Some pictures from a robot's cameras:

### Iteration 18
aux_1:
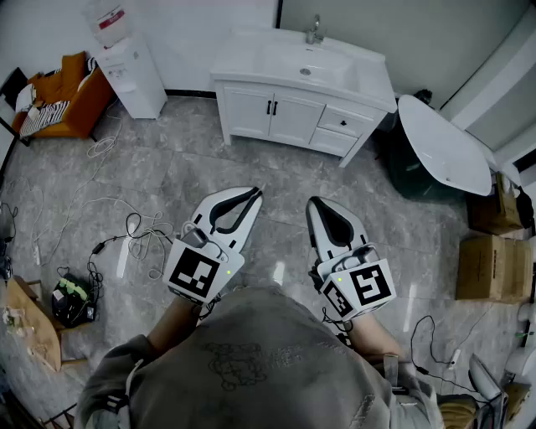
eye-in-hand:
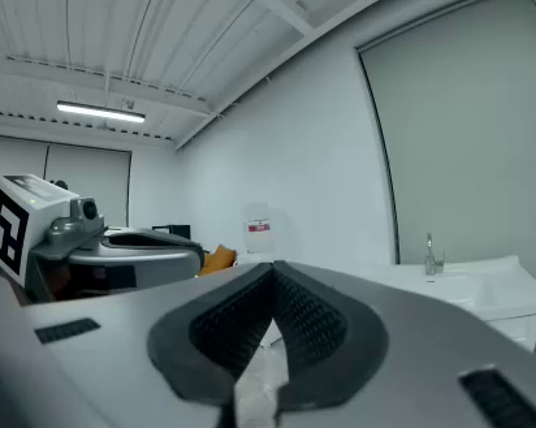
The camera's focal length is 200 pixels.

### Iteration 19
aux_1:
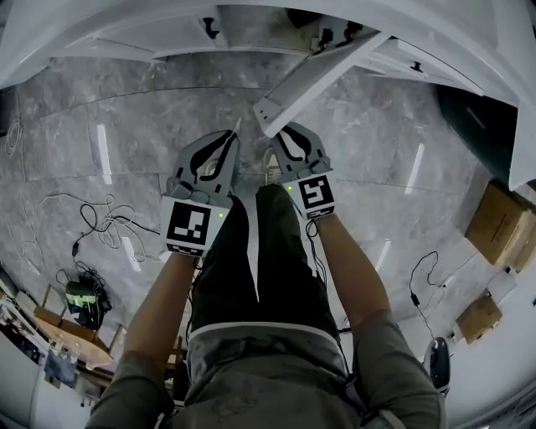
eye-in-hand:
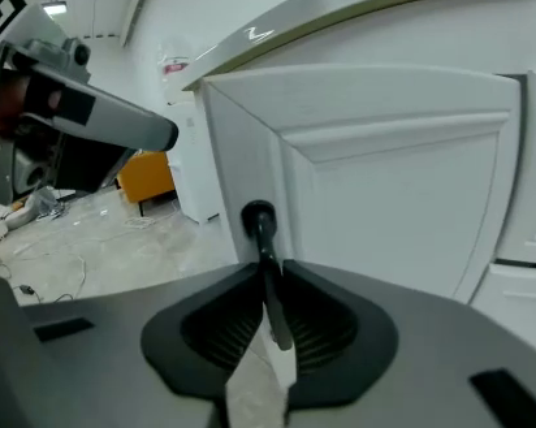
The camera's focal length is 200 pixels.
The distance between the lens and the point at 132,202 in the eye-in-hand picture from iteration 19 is 1.65 metres.
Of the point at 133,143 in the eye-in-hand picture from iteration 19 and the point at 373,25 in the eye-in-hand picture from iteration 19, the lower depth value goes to the point at 133,143 in the eye-in-hand picture from iteration 19.
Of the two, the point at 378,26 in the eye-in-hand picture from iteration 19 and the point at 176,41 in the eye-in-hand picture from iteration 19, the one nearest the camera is the point at 378,26 in the eye-in-hand picture from iteration 19.
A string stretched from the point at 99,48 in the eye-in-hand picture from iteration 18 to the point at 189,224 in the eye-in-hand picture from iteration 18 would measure 3.24 metres.
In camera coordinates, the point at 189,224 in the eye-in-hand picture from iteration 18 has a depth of 3.86 metres.
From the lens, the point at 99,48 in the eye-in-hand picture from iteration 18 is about 1.22 metres away.
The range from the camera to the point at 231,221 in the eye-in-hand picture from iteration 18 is 2.60 metres.
